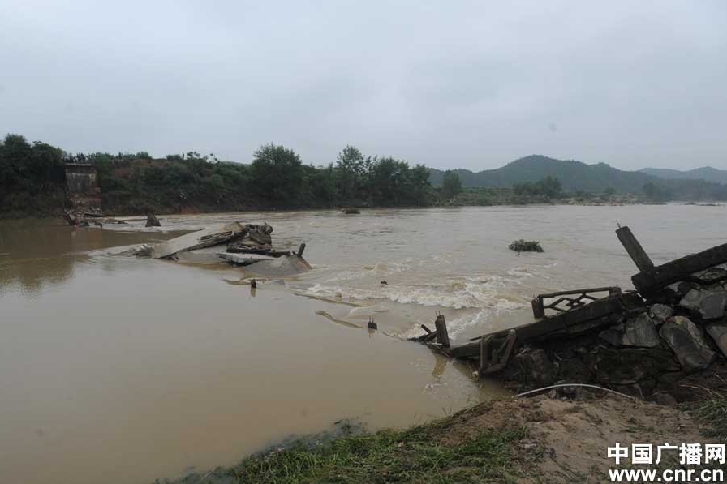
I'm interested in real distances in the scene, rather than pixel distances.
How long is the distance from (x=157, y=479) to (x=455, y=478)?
8.24 ft

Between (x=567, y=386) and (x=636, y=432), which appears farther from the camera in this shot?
(x=567, y=386)

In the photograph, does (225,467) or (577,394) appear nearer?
(225,467)

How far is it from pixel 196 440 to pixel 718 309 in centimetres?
554

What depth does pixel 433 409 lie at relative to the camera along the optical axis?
4.40 metres

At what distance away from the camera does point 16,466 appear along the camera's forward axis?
3285 millimetres

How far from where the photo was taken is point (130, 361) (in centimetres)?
519

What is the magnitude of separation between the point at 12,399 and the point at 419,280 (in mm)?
9145

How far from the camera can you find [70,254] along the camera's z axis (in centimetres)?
1475

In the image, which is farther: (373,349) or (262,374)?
(373,349)

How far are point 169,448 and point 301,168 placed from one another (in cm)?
5574

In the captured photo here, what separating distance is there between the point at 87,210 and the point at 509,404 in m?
43.8

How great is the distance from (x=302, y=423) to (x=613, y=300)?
12.8 feet

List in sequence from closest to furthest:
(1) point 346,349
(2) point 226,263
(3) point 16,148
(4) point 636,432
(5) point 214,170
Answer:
(4) point 636,432, (1) point 346,349, (2) point 226,263, (3) point 16,148, (5) point 214,170

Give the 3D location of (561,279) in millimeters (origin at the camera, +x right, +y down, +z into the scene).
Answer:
(6107, 1150, 11471)

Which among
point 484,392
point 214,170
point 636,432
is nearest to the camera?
point 636,432

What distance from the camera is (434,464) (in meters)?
2.83

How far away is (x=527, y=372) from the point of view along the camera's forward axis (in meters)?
4.79

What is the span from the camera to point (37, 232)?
24028 millimetres

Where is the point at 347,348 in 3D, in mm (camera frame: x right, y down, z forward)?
(-259, 1733, 6072)

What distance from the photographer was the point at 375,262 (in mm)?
14329

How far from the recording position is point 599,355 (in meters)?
4.53

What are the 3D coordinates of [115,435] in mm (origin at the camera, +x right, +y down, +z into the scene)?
(-2459, 1924, 3697)
